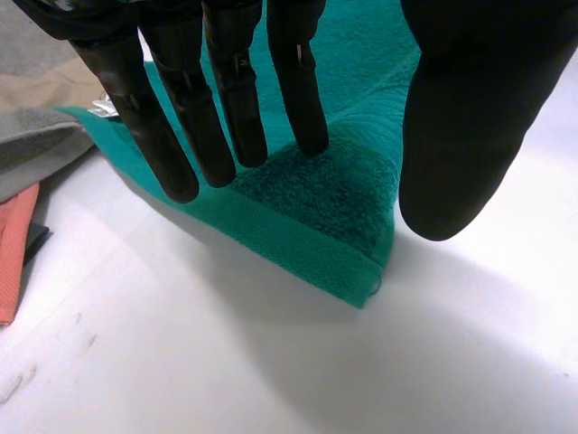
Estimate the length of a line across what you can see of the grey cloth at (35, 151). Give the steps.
Real size ≈ 6.5 cm
Edges: (13, 112), (49, 176)
Apparent size = √((49 − 13)² + (176 − 112)²) = 73 px
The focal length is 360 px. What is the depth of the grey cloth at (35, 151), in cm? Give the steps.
Depth = focal length × real size / apparent size = 360 × 6.5 / 73 = 32.1 cm
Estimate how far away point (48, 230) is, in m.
0.271
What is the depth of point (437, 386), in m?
0.136
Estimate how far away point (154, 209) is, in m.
0.249
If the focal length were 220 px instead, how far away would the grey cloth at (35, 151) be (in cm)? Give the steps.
Depth = focal length × real size / apparent size = 220 × 6.5 / 73 = 19.6 cm
